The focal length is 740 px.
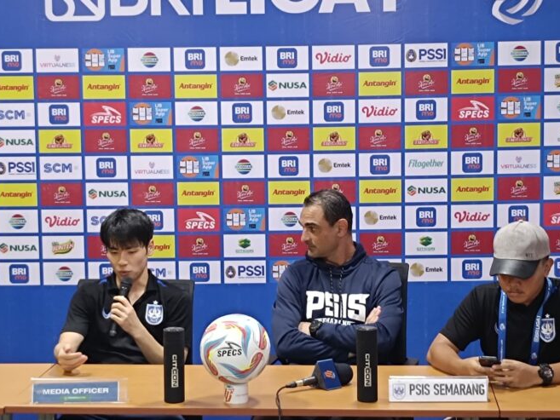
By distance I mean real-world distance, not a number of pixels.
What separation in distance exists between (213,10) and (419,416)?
2.67m

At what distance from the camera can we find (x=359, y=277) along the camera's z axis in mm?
3288

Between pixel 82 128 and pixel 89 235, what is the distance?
61 cm

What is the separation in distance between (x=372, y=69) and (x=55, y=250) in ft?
6.80

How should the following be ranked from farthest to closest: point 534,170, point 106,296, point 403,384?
point 534,170
point 106,296
point 403,384

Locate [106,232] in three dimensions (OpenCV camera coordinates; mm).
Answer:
(-694, 89, 3021)

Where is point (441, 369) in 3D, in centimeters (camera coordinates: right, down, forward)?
(59, 58, 270)

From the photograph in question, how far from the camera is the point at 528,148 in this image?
413 centimetres

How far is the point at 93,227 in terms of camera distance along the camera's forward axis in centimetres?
430

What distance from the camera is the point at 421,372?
8.92 feet

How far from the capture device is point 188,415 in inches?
94.4

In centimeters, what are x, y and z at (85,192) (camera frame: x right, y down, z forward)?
(-110, -10, 428)

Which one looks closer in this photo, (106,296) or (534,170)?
(106,296)

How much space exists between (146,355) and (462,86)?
7.58 feet

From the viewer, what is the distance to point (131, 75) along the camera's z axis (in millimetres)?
4203

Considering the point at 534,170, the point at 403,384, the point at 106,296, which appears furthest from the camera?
the point at 534,170

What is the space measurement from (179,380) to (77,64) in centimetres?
239

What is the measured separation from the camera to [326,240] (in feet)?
10.8

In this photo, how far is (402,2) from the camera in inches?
161

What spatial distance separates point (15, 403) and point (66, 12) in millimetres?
2502

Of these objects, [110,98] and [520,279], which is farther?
[110,98]

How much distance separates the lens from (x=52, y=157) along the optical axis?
14.0 ft
